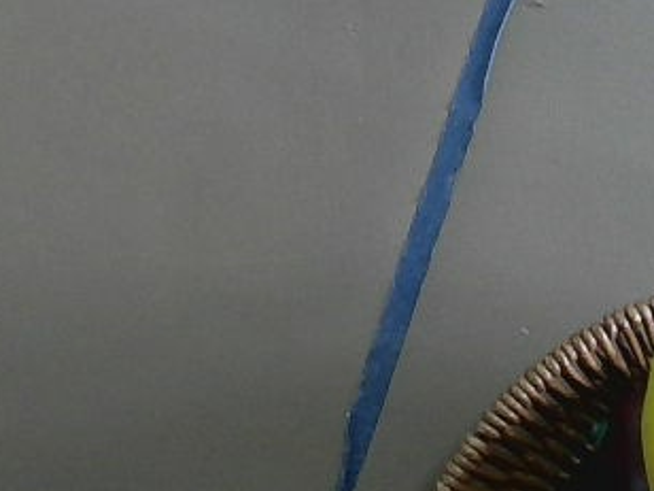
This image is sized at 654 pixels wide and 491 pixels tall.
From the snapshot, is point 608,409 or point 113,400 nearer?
point 608,409

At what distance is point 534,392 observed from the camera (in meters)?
0.280

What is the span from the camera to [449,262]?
32.9cm

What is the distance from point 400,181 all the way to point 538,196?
47mm

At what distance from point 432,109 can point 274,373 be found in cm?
10.4

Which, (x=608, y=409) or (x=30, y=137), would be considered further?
(x=30, y=137)

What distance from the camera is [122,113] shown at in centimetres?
34.7

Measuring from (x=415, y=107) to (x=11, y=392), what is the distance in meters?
0.168

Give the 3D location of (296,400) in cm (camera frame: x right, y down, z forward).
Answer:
(-1.0, 5.2, 33.3)

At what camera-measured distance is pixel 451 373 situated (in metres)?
0.326

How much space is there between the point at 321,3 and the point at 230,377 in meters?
0.131

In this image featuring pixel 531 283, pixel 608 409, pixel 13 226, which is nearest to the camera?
pixel 608 409

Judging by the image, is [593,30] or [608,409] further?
[593,30]

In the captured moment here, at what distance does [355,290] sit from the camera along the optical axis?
33.2 centimetres

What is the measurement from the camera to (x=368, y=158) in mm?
335

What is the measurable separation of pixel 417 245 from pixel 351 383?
52mm

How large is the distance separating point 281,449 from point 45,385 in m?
0.083

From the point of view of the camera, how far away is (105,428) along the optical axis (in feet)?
1.117

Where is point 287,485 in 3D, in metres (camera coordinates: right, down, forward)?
(-0.013, 0.081, 0.331)

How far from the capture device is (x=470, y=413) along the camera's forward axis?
32.4 centimetres

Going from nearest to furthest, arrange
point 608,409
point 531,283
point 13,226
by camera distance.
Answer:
point 608,409 < point 531,283 < point 13,226

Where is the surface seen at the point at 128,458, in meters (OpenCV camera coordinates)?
(-0.067, 0.072, 0.339)

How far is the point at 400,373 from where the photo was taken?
1.078ft
